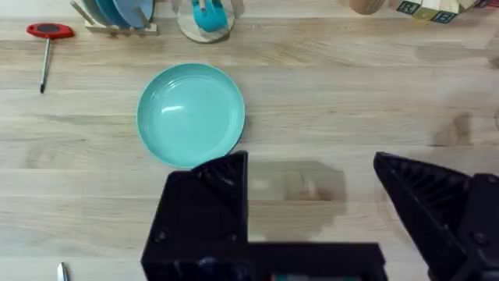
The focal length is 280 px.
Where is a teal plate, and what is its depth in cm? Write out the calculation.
Pixel: (191, 104)
Opposite edges: (138, 133), (241, 95)
Size in pixels = sqrt((241 - 138)^2 + (133 - 95)^2) = 110 px
Physical size: about 17.7 cm
Distance from the camera = focal length * physical size / size in pixels = 280 * 17.7 / 110 = 45.1 cm
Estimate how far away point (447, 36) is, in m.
0.502
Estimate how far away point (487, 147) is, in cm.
46.4
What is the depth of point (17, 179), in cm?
47.2
